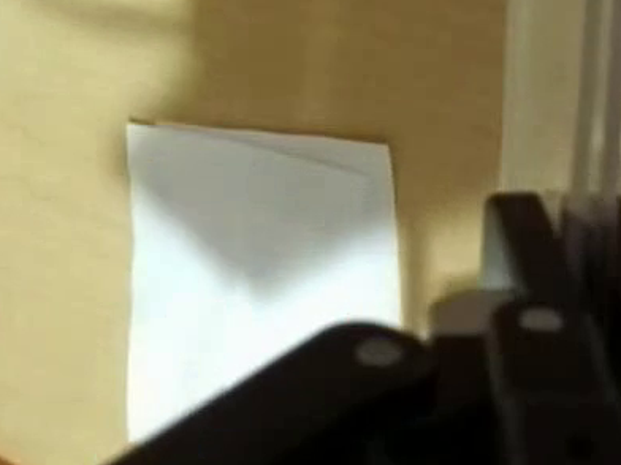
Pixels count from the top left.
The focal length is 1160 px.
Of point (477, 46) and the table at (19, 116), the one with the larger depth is the table at (19, 116).
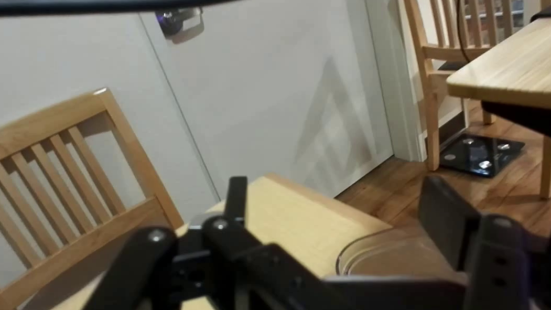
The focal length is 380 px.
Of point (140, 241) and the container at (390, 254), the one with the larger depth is the container at (390, 254).
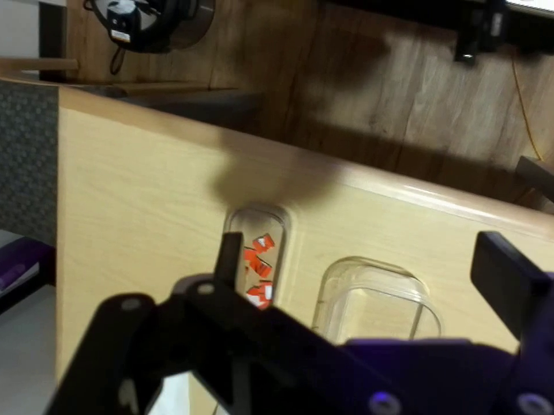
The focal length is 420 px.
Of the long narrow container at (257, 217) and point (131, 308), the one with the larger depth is the long narrow container at (257, 217).
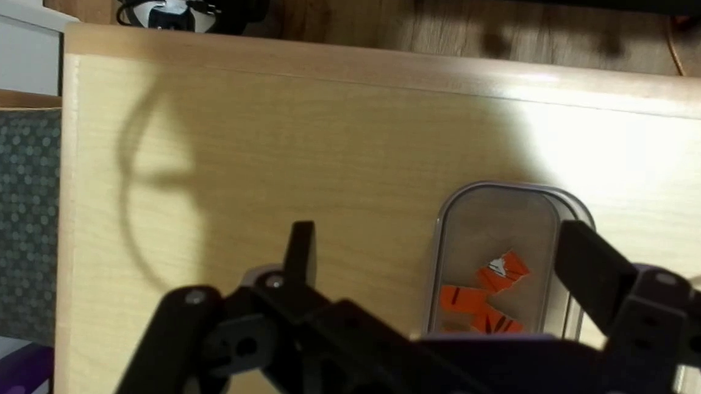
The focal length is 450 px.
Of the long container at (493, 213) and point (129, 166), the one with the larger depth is point (129, 166).
